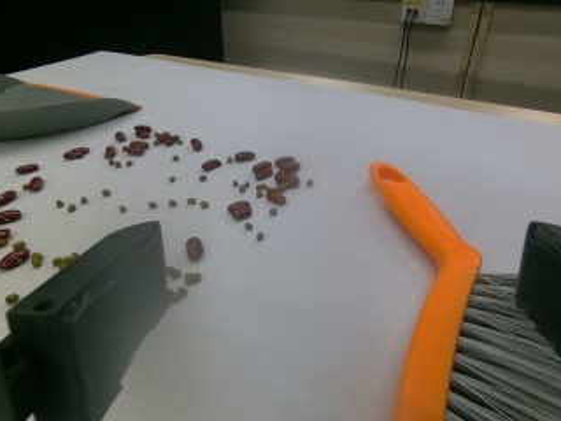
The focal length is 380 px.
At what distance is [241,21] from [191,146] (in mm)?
1487

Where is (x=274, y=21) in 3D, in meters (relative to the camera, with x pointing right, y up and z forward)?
(-0.022, 0.760, 1.535)

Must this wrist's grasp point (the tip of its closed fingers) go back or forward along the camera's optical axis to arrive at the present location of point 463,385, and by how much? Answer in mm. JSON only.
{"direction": "forward", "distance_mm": 23}

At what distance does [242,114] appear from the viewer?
38.4cm

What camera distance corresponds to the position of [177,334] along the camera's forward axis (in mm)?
168

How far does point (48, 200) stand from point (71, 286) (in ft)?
0.748

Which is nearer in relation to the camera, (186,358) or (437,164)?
(186,358)

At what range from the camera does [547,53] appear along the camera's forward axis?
1.159 meters

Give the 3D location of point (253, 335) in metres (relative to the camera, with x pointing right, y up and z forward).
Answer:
(-0.011, -0.054, 0.165)

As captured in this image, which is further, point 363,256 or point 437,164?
point 437,164

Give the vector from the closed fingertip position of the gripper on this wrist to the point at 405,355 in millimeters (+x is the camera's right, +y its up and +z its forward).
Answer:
(34, -52, 40)

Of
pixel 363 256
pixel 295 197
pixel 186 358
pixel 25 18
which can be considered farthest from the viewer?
pixel 25 18

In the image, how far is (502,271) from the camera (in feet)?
0.622

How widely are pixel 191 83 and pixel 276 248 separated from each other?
332mm

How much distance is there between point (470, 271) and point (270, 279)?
97 millimetres

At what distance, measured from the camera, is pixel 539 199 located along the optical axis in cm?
24.2

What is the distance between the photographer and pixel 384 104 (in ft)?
1.300

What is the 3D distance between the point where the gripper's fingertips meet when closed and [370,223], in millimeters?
122

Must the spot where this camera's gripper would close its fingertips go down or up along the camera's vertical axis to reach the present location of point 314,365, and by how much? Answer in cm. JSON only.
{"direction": "down", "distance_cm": 5.6}

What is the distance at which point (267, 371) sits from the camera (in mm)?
151

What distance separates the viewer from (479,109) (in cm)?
43.3

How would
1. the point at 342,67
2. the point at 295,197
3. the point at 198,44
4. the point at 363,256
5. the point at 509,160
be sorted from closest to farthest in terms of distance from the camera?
the point at 363,256 → the point at 295,197 → the point at 509,160 → the point at 198,44 → the point at 342,67

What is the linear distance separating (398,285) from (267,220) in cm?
8.8

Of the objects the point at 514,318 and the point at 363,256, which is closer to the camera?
the point at 514,318

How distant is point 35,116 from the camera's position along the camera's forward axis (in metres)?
0.333

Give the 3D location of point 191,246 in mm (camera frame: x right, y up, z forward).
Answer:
(-48, -20, 213)

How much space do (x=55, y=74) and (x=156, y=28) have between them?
694 mm
